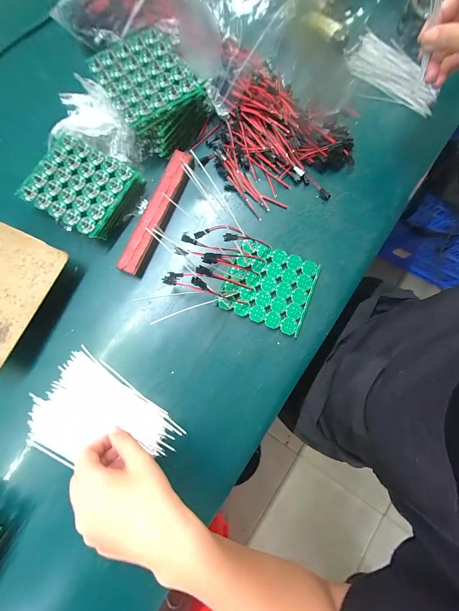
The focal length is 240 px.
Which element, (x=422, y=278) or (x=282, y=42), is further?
(x=422, y=278)

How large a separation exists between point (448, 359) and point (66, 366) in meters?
0.41

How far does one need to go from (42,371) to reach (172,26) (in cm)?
48.7

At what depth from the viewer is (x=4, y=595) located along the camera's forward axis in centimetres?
26.7

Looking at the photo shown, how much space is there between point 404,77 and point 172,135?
1.301ft

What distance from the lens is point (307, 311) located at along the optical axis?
1.074 feet

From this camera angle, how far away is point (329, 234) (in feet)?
1.16

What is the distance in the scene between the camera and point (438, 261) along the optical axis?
0.96 meters

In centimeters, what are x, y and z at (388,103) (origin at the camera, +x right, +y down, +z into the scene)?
(26.1, -33.2, 39.1)

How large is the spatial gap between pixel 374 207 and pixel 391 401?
0.29 metres

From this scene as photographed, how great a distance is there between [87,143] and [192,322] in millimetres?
286

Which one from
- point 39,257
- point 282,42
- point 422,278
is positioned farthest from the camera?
point 422,278

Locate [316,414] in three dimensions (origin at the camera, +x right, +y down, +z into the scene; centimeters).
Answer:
(14.7, 18.4, 40.2)

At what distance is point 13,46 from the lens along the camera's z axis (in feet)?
1.24

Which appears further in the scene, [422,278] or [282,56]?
[422,278]

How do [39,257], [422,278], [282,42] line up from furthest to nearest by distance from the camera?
1. [422,278]
2. [282,42]
3. [39,257]

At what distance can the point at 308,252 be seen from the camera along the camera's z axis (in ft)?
1.14

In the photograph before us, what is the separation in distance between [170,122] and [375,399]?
43.2 cm

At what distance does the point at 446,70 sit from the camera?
0.29 m

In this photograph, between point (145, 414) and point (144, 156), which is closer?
point (145, 414)

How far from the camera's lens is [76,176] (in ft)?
1.04

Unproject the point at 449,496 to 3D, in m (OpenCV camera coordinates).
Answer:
(0.151, 0.131, 0.163)

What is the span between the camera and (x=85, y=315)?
321 mm
